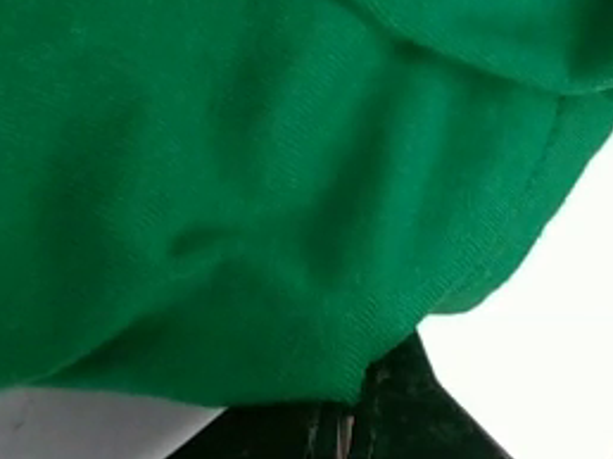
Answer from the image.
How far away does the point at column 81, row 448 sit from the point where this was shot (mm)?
130 mm

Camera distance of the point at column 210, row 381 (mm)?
116 mm

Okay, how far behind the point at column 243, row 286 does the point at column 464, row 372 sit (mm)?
76 mm

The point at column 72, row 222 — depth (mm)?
99 mm

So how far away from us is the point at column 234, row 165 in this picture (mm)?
108 mm

